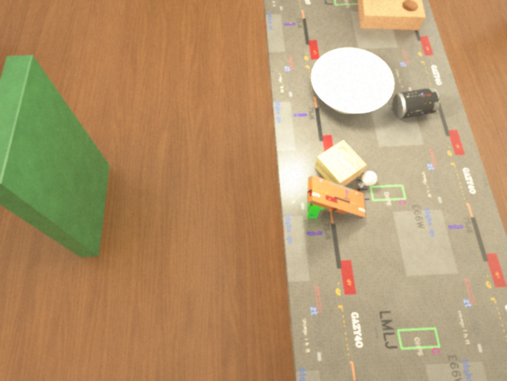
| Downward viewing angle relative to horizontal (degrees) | 65 degrees |
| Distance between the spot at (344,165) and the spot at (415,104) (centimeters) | 29.0 cm |
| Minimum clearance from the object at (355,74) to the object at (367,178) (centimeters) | 16.3 cm |
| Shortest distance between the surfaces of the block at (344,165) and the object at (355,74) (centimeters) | 8.0 cm |
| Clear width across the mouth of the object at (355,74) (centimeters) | 23.2 cm |
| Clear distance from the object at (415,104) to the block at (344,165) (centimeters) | 20.4 cm |
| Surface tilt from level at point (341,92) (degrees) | 0 degrees |
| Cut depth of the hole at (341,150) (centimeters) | 0.4 cm |
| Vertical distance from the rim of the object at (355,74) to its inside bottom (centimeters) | 8.0 cm |
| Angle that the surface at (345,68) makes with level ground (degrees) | 55 degrees |
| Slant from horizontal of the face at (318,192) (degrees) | 31 degrees |
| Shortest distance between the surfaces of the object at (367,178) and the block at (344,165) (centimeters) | 0.7 cm |
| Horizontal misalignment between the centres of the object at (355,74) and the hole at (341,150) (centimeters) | 22.7 cm |
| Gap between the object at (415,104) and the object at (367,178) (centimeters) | 20.5 cm |
